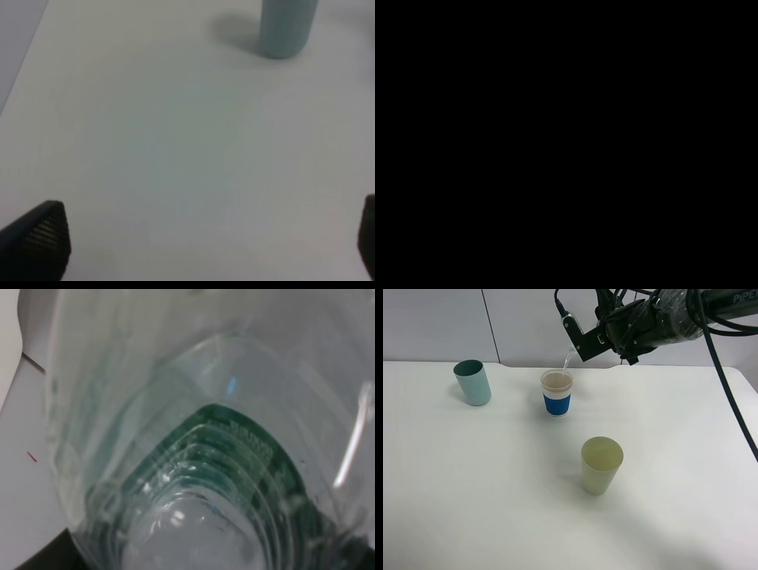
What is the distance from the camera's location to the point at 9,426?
0.282 meters

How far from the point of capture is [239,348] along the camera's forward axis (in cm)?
27.4

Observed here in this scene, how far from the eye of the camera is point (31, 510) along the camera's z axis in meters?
0.314

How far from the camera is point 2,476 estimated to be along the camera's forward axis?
294 mm

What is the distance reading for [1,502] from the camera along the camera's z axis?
302mm
